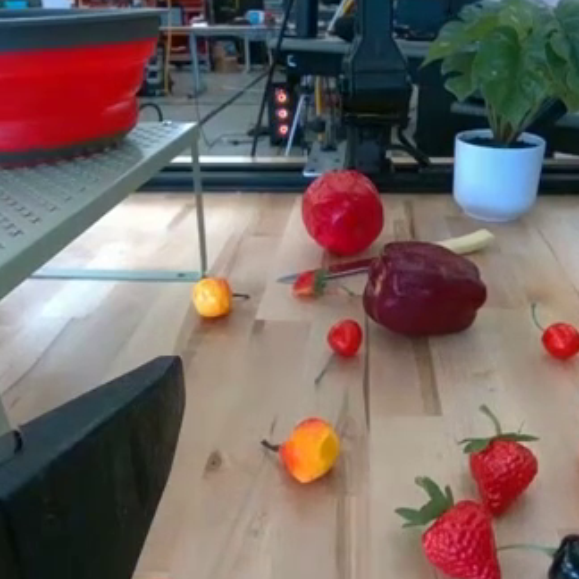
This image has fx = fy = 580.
If y increases upward from the bottom of the image, is the y of the red apple minus the y of the fruit at pixel (311, 451) negative or positive? Answer in JSON.
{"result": "positive"}
Switching sharp focus from the red apple to the fruit at pixel (311, 451), should the focus distance move farther or nearer? Answer in JSON.
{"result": "nearer"}
Suppose a depth-based mist overlay is applied to the picture. Which of the red apple or the fruit at pixel (311, 451) would be hidden less by the mist? Answer in JSON.
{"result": "the fruit"}
Does a band rising from the image's bottom edge touch the fruit at pixel (311, 451) before it touches the red apple? Answer in JSON.
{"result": "yes"}
